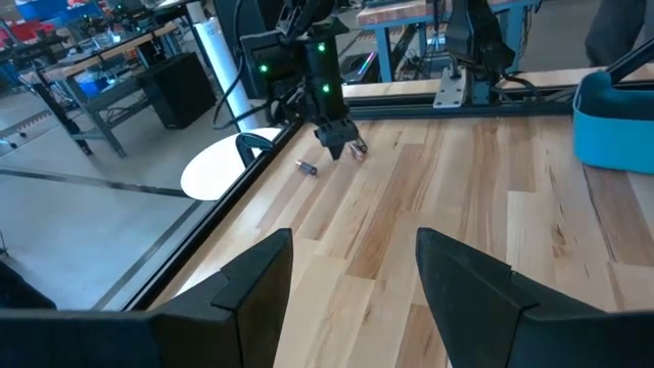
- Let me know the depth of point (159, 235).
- 6.9 feet.
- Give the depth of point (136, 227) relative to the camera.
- 7.4 feet.
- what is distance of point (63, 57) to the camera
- 10.3 feet.
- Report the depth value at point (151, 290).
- 1.4 feet.
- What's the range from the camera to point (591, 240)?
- 1.2 feet.
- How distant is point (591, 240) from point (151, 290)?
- 1.7 feet.
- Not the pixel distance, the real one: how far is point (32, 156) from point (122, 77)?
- 5.3 feet.
